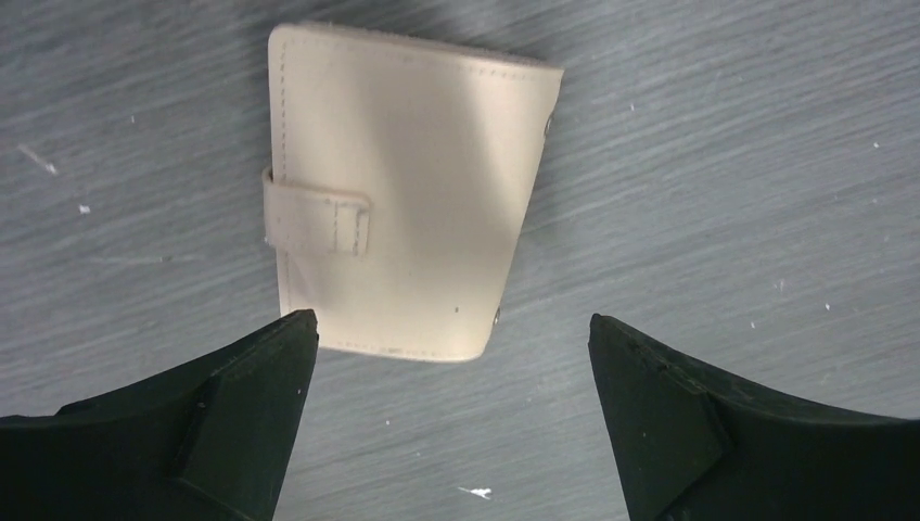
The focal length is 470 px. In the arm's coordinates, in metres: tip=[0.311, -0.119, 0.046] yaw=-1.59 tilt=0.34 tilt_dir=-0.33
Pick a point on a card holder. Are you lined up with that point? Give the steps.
Card holder: pixel (410, 116)
Spot straight below the gripper: (447, 301)
Error right in the picture ≈ -0.009 m
Error up in the picture ≈ 0.062 m
Picture right, in the arm's axes = (cos(yaw), sin(yaw)) = (cos(-1.59), sin(-1.59)) = (-0.019, -1.000)
Picture up, in the arm's axes = (-sin(yaw), cos(yaw)) = (1.000, -0.019)
Move = error right × picture right + error up × picture up = -0.009 × (-0.019, -1.000) + 0.062 × (1.000, -0.019) = (0.062, 0.008) m
New position = tip + move = (0.311, -0.119) + (0.062, 0.008) = (0.373, -0.111) m
Length of the move = √(0.062² + 0.008²) = 0.063 m
Lined up (within 0.02 m)? 0.063 ≥ 0.02, so no
